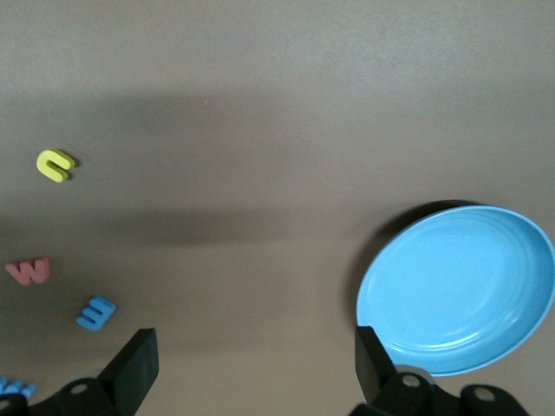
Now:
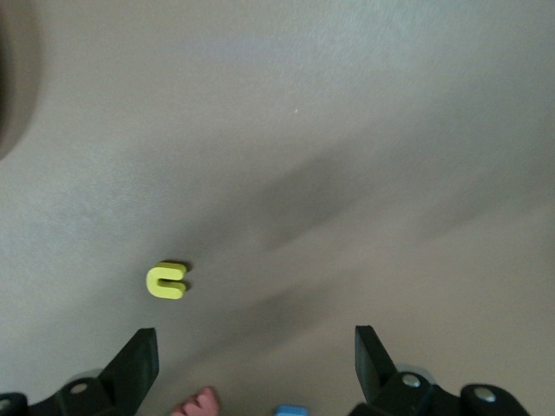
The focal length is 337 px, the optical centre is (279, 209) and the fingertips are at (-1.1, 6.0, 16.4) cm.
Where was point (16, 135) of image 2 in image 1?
out of view
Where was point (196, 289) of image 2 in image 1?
[75, 182]
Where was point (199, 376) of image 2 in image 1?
[42, 247]
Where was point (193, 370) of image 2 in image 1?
[40, 240]
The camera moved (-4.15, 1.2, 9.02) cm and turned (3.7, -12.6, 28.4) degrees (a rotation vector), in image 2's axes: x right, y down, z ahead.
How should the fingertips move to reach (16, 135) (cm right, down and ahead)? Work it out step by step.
In image 1: out of view, so can't triangulate
Estimated depth ≈ 20.4 cm
Right of the camera ≈ -16.1 cm
Down from the camera ≈ -4.5 cm
From the fingertips = (right, down, depth) − fingertips = (-16.1, -4.5, 20.4) − (-1.1, 6.0, 16.4) = (-15.0, -10.5, 4.0) cm
Would the fingertips close on that exact spot? no
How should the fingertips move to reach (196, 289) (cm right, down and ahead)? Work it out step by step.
In image 1: (75, 182)
Lens distortion: small, but the point shifts too little to triangulate reliably
Estimated depth ≈ 23.4 cm
Right of the camera = (x − centre x) × depth / focal length = (196 − 279) × 23.4 / 337 = -5.8 cm
Down from the camera = (y − centre y) × depth / focal length = (289 − 209) × 23.4 / 337 = 5.6 cm
From the fingertips = (right, down, depth) − fingertips = (-5.8, 5.6, 23.4) − (-1.1, 6.0, 16.4) = (-4.7, -0.4, 7.0) cm
Would the fingertips close on that exact spot? no
